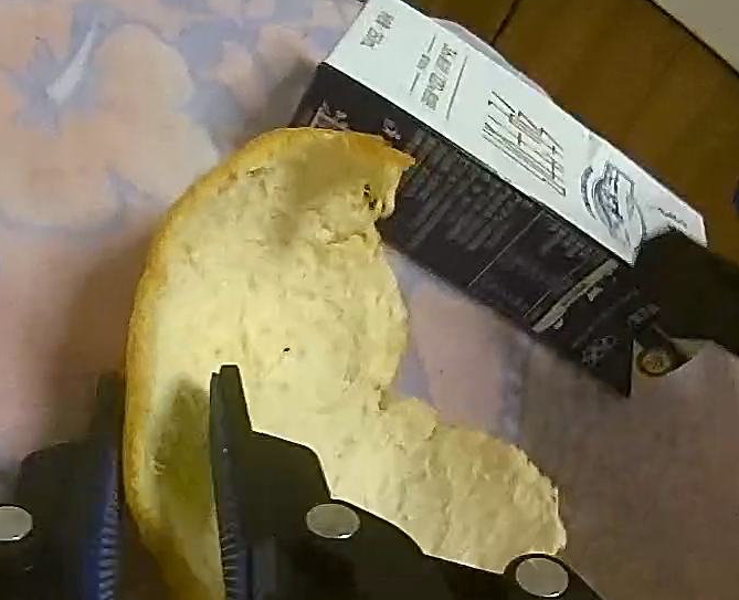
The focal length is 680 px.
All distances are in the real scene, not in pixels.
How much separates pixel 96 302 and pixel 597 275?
0.125 metres

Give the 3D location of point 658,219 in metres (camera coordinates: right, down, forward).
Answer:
(0.091, -0.022, 0.196)

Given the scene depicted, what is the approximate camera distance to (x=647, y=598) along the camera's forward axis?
0.165 metres

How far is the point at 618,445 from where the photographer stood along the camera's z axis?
0.620 feet

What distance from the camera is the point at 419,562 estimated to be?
0.254 ft

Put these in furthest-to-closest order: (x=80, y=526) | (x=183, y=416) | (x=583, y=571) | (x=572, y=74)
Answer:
1. (x=572, y=74)
2. (x=583, y=571)
3. (x=183, y=416)
4. (x=80, y=526)

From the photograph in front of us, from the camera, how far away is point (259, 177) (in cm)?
12.1

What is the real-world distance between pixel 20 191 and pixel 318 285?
71 millimetres

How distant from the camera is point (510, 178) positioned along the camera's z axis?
0.546ft

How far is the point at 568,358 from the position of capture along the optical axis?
19.7 centimetres

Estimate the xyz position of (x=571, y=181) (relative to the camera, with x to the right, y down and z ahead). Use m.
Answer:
(0.057, -0.031, 0.182)

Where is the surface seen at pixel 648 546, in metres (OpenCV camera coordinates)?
(0.083, 0.070, 0.175)

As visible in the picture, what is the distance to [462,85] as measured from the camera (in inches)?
7.05

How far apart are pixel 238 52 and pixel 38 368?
12.3cm

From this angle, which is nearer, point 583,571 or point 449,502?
point 449,502

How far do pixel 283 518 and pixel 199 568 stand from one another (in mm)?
25

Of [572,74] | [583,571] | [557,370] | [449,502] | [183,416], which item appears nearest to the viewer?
[183,416]

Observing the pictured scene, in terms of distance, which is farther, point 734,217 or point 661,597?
point 734,217

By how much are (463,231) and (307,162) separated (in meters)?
0.063

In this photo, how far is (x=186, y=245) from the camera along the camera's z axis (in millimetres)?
110

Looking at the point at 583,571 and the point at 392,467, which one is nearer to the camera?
the point at 392,467

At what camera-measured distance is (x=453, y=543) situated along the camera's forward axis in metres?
0.126

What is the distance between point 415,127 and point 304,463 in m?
0.093
